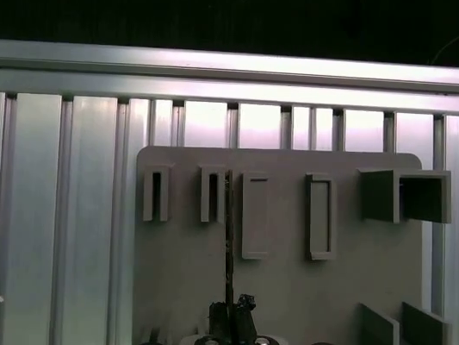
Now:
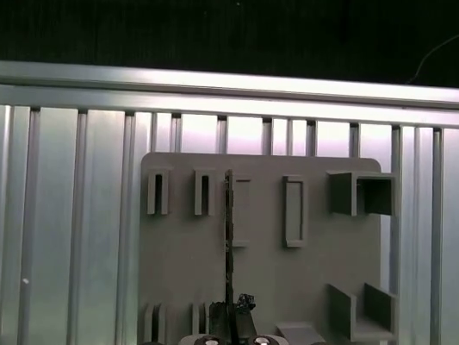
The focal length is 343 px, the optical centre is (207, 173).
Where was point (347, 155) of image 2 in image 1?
[381, 150]
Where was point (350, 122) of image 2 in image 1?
[385, 111]
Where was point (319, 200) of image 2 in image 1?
[349, 203]
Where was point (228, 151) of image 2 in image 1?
[240, 145]
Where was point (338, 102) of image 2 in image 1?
[370, 87]
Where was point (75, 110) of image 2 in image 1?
[59, 97]
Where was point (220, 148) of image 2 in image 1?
[230, 142]
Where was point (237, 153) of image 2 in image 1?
[250, 147]
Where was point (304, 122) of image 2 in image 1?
[330, 110]
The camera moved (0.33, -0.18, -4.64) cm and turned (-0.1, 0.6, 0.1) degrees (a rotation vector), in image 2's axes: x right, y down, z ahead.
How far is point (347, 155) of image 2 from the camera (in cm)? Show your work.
Same point in image 1: (381, 150)
Lens distortion: small
Corrected for the turn = (381, 150) rotated by (0.1, -0.6, -0.1) degrees = (376, 149)
Disparity in x = 376 - 347 = 29 px
Pixels from centre = 376 - 207 = 169 px
Depth = (focal length * move right - pixels from centre * move ahead) / disparity = (343 * 0.33 - 169 * (-4.64)) / 29 = (113.19 - (-784.16)) / 29 = 897.35 / 29 = 30.9 cm
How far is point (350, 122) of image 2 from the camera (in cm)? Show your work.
Same point in image 1: (385, 111)
Lens distortion: small
Corrected for the turn = (385, 111) rotated by (0.1, -0.6, -0.1) degrees = (380, 110)
Disparity in x = 380 - 350 = 30 px
Pixels from centre = 380 - 207 = 173 px
Depth = (focal length * move right - pixels from centre * move ahead) / disparity = (343 * 0.33 - 173 * (-4.64)) / 30 = (113.19 - (-802.72)) / 30 = 915.91 / 30 = 30.5 cm
